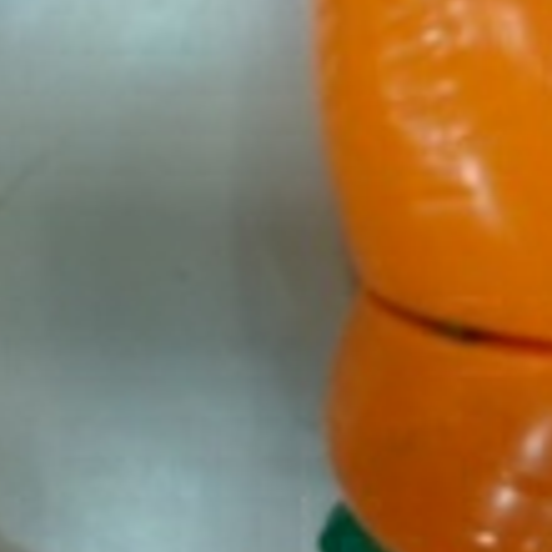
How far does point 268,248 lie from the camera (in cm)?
8.8

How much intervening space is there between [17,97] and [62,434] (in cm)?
4.3

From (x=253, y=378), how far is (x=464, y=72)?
5.2cm

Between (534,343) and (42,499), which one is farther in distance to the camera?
(42,499)

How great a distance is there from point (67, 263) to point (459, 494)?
0.175 feet

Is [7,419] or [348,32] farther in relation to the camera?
[7,419]

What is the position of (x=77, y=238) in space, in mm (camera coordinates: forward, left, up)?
(90, 23, 4)

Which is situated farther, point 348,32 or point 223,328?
point 223,328

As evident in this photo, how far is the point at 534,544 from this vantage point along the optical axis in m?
0.060

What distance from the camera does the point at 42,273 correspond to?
92 millimetres

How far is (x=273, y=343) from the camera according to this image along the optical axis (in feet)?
0.305

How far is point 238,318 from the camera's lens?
92 millimetres

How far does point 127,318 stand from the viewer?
0.093m

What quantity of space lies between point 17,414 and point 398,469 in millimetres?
56

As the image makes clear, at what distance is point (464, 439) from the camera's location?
5.9cm

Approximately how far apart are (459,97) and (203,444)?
6.1 cm

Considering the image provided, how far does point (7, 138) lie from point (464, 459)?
59 mm

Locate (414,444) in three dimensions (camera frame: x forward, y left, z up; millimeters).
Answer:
(62, -11, -14)

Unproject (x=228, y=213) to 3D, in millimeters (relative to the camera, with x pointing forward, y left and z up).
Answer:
(87, 5, 7)

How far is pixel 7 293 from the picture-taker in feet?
0.306

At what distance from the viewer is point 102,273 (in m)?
0.091
